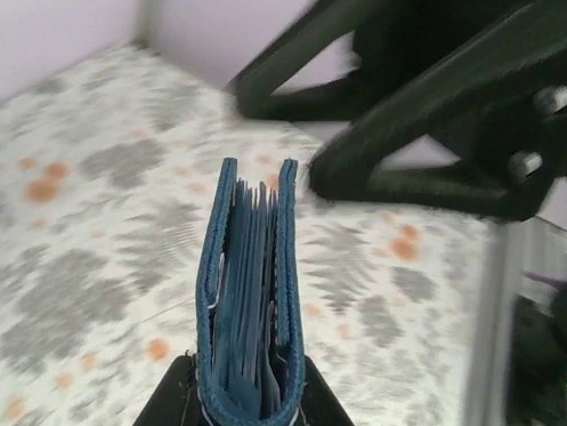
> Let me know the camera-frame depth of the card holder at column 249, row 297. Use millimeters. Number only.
84
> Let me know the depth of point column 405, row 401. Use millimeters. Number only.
541
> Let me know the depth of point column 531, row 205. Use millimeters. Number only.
158
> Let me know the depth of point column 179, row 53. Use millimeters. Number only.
917
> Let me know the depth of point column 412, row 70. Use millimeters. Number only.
190
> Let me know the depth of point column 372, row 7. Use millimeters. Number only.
160
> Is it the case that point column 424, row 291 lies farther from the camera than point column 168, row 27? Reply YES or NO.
NO
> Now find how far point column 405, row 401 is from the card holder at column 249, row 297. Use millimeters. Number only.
511
